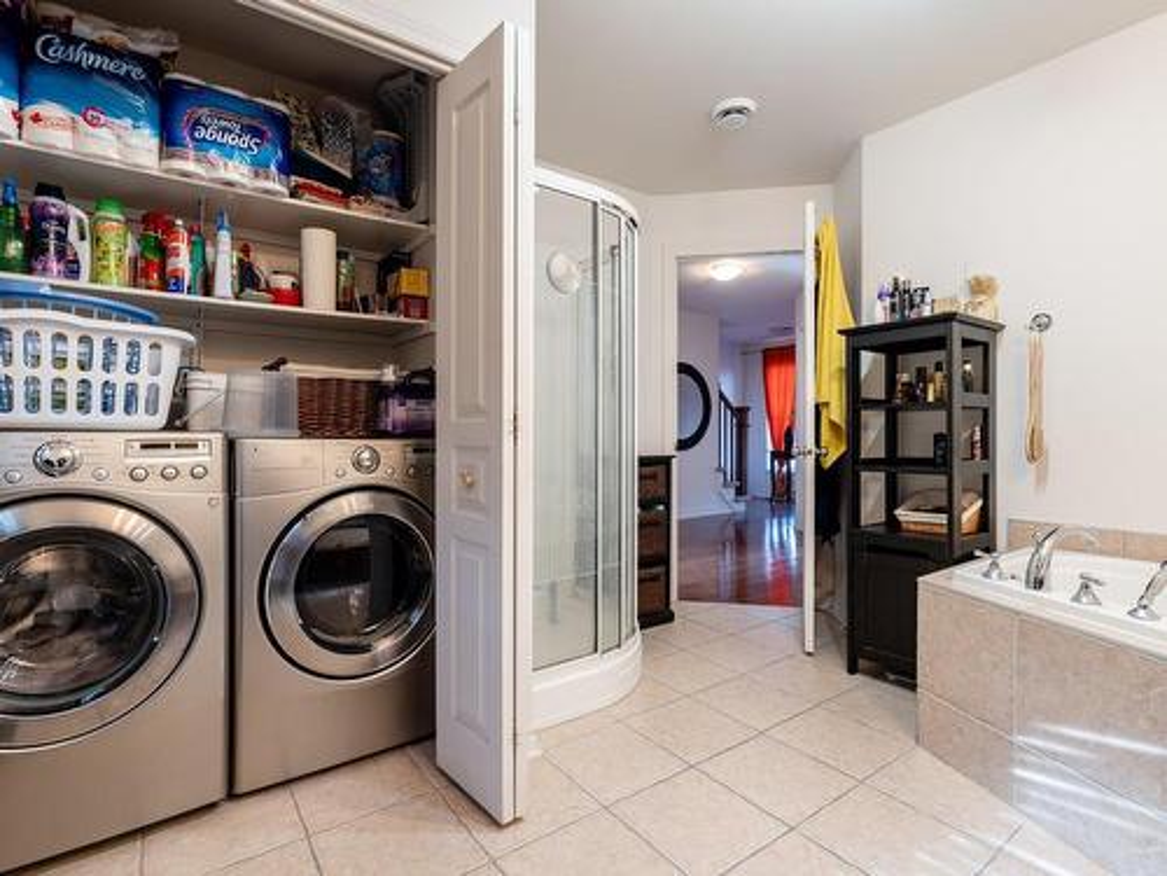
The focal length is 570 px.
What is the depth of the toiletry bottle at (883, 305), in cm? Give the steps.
Endpoints: (883, 283), (881, 323)
True size ≈ 17.3 cm
Apparent size = √((883 − 881)² + (323 − 283)²) = 40 px
Distance from the camera = focal length × true size ÷ apparent size = 570 × 17.3 ÷ 40 = 246.5 cm
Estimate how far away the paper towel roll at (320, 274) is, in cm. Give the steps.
Endpoints: (318, 227), (318, 311)
True size ≈ 28.1 cm
Apparent size = 311 − 227 = 84 px
Distance from the camera = focal length × true size ÷ apparent size = 570 × 28.1 ÷ 84 = 190.7 cm
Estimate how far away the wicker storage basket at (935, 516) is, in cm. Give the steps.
Endpoints: (894, 511), (982, 513)
True size ≈ 35.0 cm
Apparent size = √((982 − 894)² + (513 − 511)²) = 88 px
Distance from the camera = focal length × true size ÷ apparent size = 570 × 35.0 ÷ 88 = 226.7 cm
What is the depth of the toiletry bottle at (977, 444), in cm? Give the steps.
Endpoints: (977, 423), (975, 460)
True size ≈ 14.8 cm
Apparent size = √((977 − 975)² + (460 − 423)²) = 37 px
Distance from the camera = focal length × true size ÷ apparent size = 570 × 14.8 ÷ 37 = 228.0 cm
